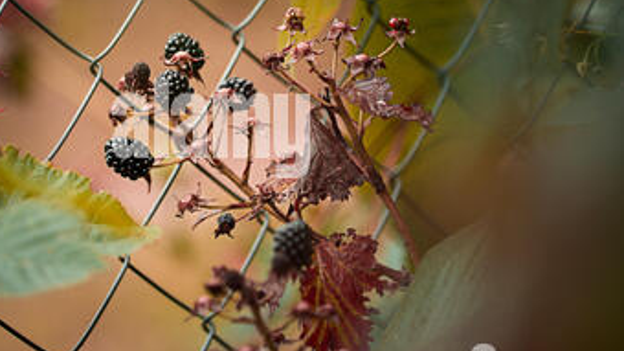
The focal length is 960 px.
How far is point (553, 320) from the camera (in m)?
0.28
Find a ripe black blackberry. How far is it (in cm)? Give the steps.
Pixel: (292, 249)
Edges: (283, 274), (301, 221)
Apparent span = √((301 - 283)² + (274 - 221)²) = 56 px
Actual span ≈ 1.9 cm
Distance from the camera = focal length × actual span / apparent span = 960 × 1.9 / 56 = 32.6 cm
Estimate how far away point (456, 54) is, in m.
0.48
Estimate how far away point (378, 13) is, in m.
0.45
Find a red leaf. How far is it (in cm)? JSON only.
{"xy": [344, 296], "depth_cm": 34.8}
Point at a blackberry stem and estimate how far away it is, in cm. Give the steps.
Pixel: (375, 175)
Edges: (329, 79), (417, 265)
Apparent span = √((417 - 329)² + (265 - 79)²) = 206 px
Actual span ≈ 8.0 cm
Distance from the camera = focal length × actual span / apparent span = 960 × 8.0 / 206 = 37.3 cm
